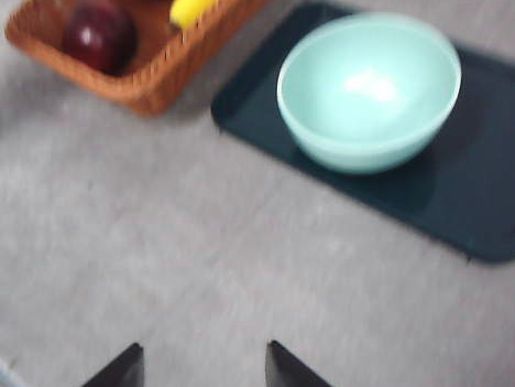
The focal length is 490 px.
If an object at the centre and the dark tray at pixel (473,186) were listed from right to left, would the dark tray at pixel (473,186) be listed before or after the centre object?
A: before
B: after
A
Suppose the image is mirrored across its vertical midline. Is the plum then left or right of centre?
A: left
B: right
B
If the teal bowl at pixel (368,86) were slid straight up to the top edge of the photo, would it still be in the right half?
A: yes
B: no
A
